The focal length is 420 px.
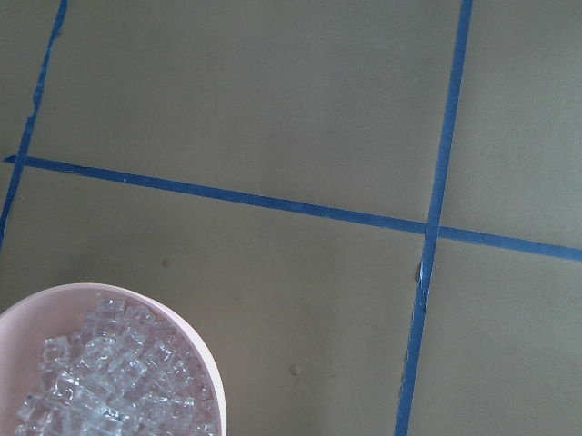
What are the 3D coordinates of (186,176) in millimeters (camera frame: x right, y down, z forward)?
(-101, -38, 402)

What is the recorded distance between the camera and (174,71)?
0.417 meters

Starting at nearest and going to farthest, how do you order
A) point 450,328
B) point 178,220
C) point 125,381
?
point 125,381 → point 450,328 → point 178,220

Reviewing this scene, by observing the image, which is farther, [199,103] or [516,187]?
[199,103]

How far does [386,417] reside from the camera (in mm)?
356

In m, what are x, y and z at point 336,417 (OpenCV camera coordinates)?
(0.038, 0.172, 0.360)

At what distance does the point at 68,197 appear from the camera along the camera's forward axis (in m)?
0.411

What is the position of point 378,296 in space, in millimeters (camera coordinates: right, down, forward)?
(76, 70, 370)

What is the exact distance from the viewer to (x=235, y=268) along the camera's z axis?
386 mm

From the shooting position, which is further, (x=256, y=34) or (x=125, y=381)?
(x=256, y=34)

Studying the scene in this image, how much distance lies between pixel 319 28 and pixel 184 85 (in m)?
0.144

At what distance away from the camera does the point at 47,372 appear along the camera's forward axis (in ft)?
1.137

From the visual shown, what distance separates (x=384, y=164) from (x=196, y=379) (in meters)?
0.244

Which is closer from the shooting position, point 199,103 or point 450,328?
point 450,328

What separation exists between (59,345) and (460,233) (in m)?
0.356

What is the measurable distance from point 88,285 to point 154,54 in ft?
0.800

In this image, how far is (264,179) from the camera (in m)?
0.394

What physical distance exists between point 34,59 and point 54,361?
30.5 centimetres

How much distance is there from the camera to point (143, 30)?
0.427 m

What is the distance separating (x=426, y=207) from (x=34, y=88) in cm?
40.8

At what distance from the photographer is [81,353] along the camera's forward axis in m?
0.344

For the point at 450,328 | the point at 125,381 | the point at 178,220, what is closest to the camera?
the point at 125,381

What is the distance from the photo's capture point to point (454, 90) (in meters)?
0.387
